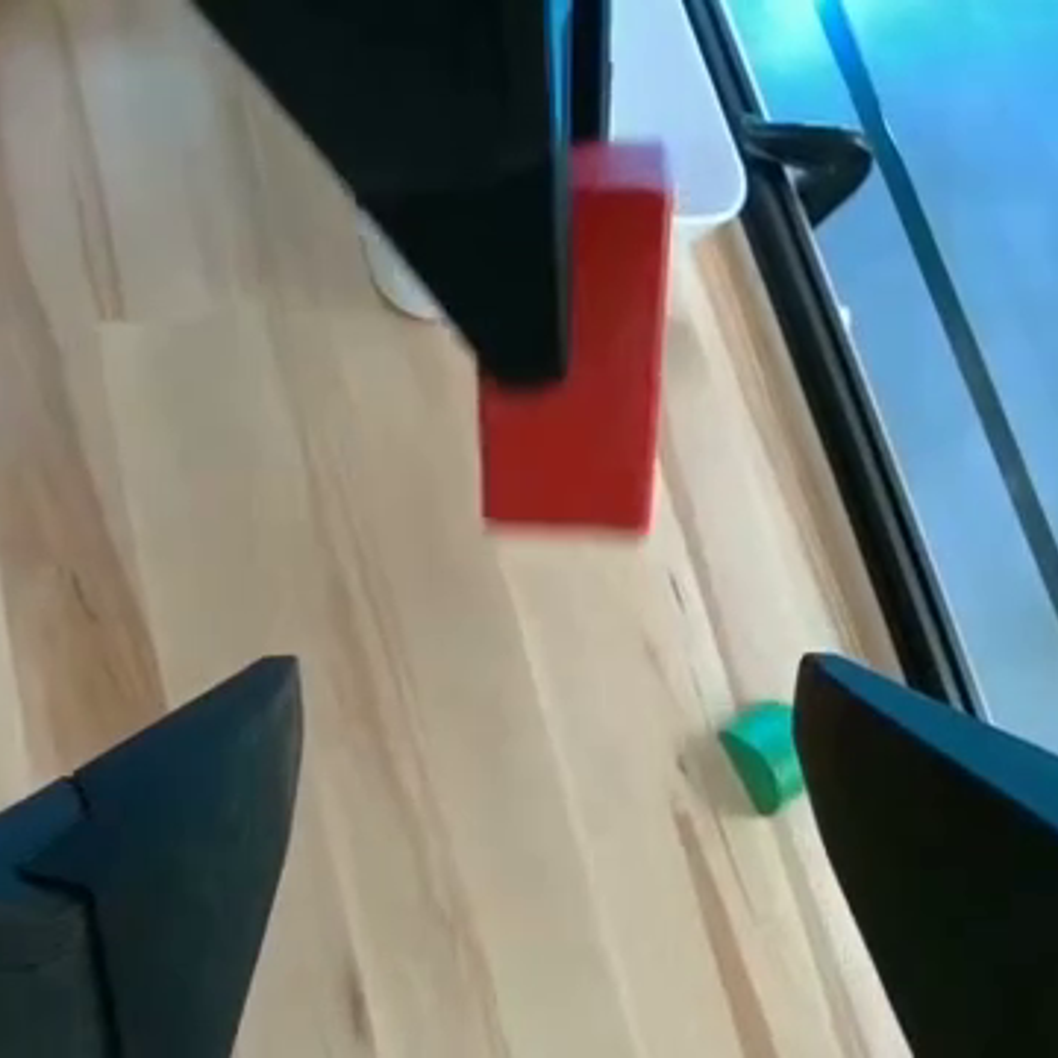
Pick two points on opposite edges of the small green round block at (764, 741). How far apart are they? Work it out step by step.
Real size ≈ 3.9 cm
Edges: (748, 709), (793, 798)
Size in the image = √((793 − 748)² + (798 − 709)²) = 100 px
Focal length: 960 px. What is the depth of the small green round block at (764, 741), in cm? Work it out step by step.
Depth = focal length × real size ÷ size in the image = 960 × 3.9 ÷ 100 = 37.4 cm
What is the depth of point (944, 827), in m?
0.079
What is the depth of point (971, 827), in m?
0.075
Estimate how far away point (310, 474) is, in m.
0.363
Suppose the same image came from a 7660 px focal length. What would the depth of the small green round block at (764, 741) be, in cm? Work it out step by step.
Depth = focal length × real size ÷ size in the image = 7660 × 3.9 ÷ 100 = 298.7 cm
